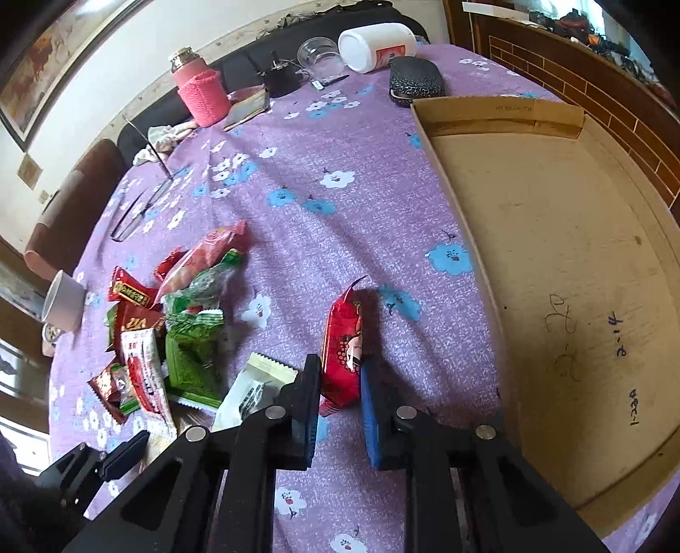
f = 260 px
The picture puts the flat cardboard box @ column 552, row 264 at a depth of 11.6 centimeters.
The direct distance between the flat cardboard box @ column 552, row 264 and the small red snack packet @ column 344, row 345 works out to 13.2 centimeters.
By my estimate, the small red snack packet @ column 344, row 345 is 11.2 centimeters from the camera.
Along the camera's viewing axis, the spot at pixel column 235, row 309 is 16.5 centimeters out.
Ranking the spot at pixel column 174, row 117 and the spot at pixel column 364, row 182 by depth, the farther comes out as the spot at pixel column 174, row 117.
In the real scene, the spot at pixel column 471, row 423 and the spot at pixel column 364, row 182 are separated by 17.2 centimeters, point to point.
The depth at the spot at pixel column 471, row 423 is 9.9 centimeters.
